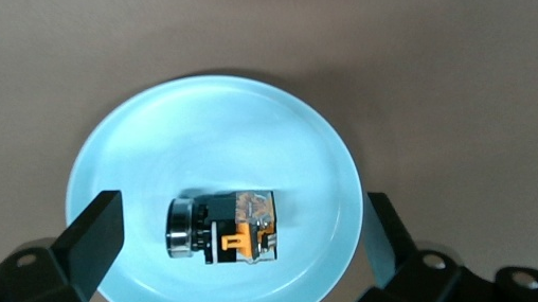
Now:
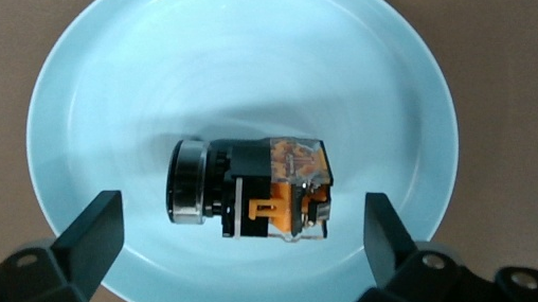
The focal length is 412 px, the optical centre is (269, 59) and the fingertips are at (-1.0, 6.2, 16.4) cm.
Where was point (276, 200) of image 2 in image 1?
[240, 235]
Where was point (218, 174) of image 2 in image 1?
[200, 220]
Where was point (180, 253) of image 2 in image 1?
[177, 284]
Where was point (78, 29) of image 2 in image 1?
[104, 128]
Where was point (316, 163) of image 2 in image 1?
[266, 208]
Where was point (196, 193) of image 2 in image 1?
[186, 235]
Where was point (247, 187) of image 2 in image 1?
[220, 227]
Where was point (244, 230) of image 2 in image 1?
[219, 258]
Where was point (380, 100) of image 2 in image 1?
[312, 167]
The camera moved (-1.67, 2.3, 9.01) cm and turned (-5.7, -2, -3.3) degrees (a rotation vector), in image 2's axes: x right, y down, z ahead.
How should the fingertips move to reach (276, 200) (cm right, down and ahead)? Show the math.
Match in image 1: (240, 235)
Lens distortion: small
Without the rotation = (240, 235) rotated by (5.7, 2, 3.3) degrees = (247, 187)
Disparity in x = 247 - 276 = -29 px
Pixels from centre = 247 - 269 = -22 px
Depth = (focal length · move right - pixels from centre · move ahead) / disparity = (412 · (-1.67) - (-22) · 9.01) / (-29) = (-688.04 - (-198.22)) / (-29) = -489.82 / (-29) = 16.9 cm
Right of the camera = (x - centre x) · depth / focal length = (276 - 269) · 16.9 / 412 = 0.3 cm
Down from the camera = (y - centre y) · depth / focal length = (200 - 59) · 16.9 / 412 = 5.8 cm
From the fingertips = (right, down, depth) - fingertips = (0.3, 5.8, 16.9) - (-1.0, 6.2, 16.4) = (1.3, -0.4, 0.5) cm
Between the fingers? maybe
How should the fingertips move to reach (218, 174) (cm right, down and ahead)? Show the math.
Match in image 1: (200, 220)
Lens distortion: small
Without the rotation = (200, 220) rotated by (5.7, 2, 3.3) degrees = (209, 170)
Disparity in x = 209 - 218 = -9 px, too small to triangulate
Estimated depth ≈ 16.8 cm
Right of the camera = (x - centre x) · depth / focal length = (218 - 269) · 16.8 / 412 = -2.1 cm
Down from the camera = (y - centre y) · depth / focal length = (174 - 59) · 16.8 / 412 = 4.7 cm
From the fingertips = (right, down, depth) - fingertips = (-2.1, 4.7, 16.8) - (-1.0, 6.2, 16.4) = (-1.1, -1.5, 0.4) cm
Between the fingers? maybe
